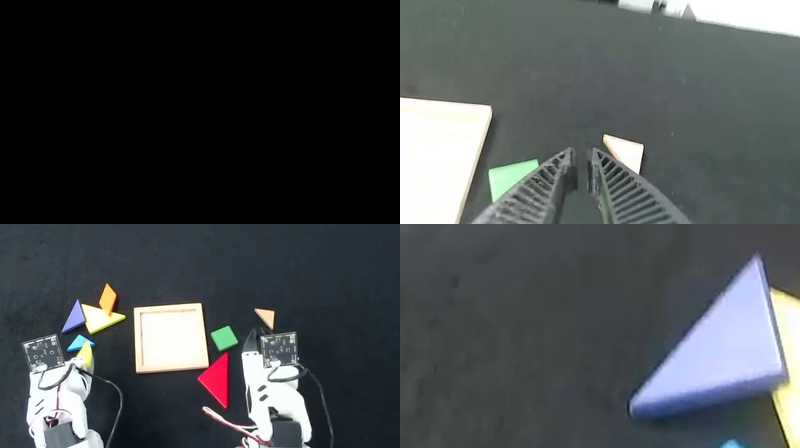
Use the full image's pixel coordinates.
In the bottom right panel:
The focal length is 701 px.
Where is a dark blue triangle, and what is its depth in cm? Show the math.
Pixel: (720, 348)
Endpoints: (689, 329), (763, 394)
Size in the image = sqrt((763 - 689)**2 + (394 - 329)**2) = 98 px
Real size ~ 3.1 cm
Distance = focal length * real size / size in the image = 701 * 3.1 / 98 = 22.2 cm
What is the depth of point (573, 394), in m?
0.23
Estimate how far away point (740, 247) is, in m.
0.26
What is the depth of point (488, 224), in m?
0.27
